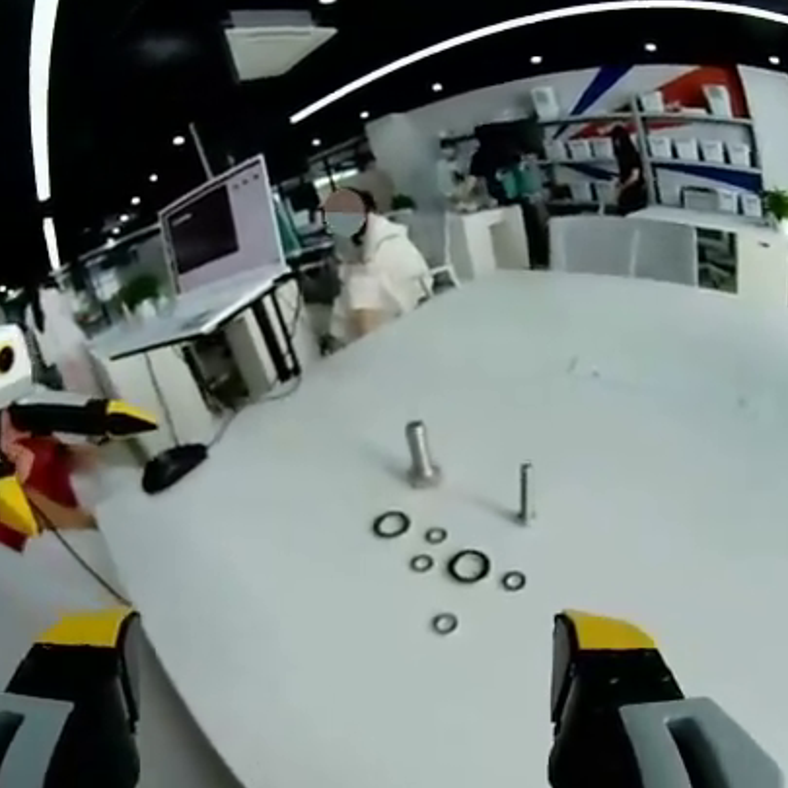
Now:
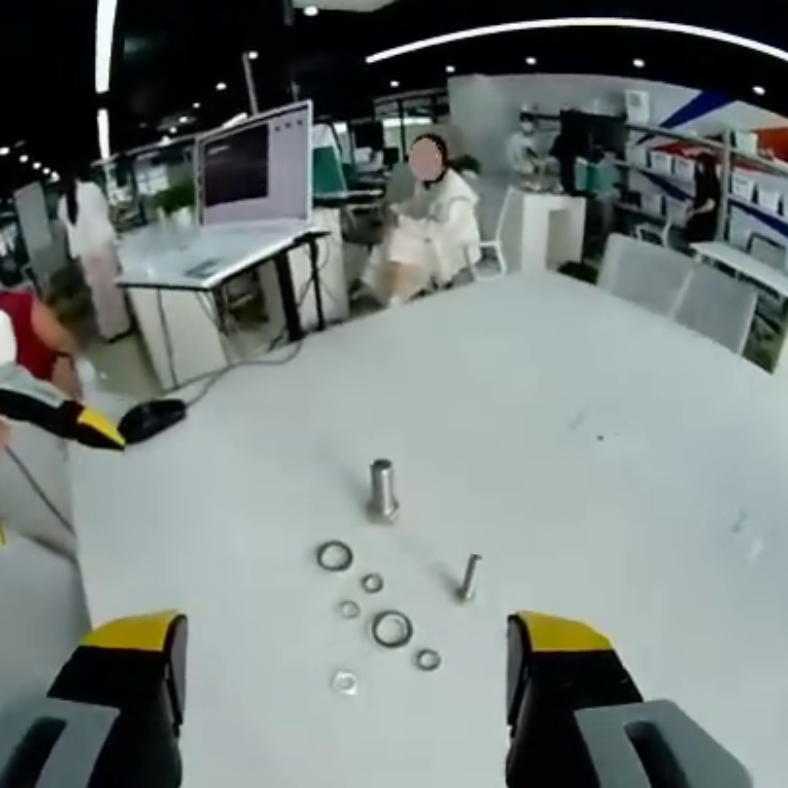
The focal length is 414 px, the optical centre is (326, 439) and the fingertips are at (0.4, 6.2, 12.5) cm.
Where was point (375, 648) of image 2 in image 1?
[459, 586]
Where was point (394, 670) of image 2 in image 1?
[483, 599]
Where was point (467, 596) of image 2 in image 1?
[528, 516]
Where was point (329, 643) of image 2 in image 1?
[413, 594]
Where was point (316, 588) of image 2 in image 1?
[384, 554]
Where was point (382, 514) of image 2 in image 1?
[425, 477]
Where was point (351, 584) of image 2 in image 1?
[416, 542]
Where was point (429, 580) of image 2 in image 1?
[488, 516]
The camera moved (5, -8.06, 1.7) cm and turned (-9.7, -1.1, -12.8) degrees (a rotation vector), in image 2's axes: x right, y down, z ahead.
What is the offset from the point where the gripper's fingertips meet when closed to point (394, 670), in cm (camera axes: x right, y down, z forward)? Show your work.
Match in image 1: (483, 599)
Lens distortion: too large to triangulate
Depth ~ 27.9 cm
Right of the camera ~ 5.2 cm
Down from the camera ~ 17.7 cm
From the fingertips = (right, down, depth) - fingertips = (5.2, 17.7, 27.9) - (0.4, 6.2, 12.5) = (4.8, 11.5, 15.4) cm
Is that point where the fingertips would close? no
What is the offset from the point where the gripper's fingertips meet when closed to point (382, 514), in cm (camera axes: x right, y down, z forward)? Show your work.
Match in image 1: (425, 477)
Lens distortion: small
Corrected for the turn = (425, 477) rotated by (9.7, 1.1, 12.8) degrees = (430, 429)
Disparity in y = 429 - 514 = -85 px
Pixels from centre = 429 - 439 = -10 px
Depth = (focal length * move down - pixels from centre * move ahead) / disparity = (414 * (-8.06) - (-10) * 1.7) / (-85) = (-3336.84 - (-17)) / (-85) = -3319.84 / (-85) = 39.1 cm
Right of the camera ~ 5.4 cm
Down from the camera ~ 7.3 cm
From the fingertips = (right, down, depth) - fingertips = (5.4, 7.3, 39.1) - (0.4, 6.2, 12.5) = (5.0, 1.1, 26.6) cm
Is that point where the fingertips would close? no
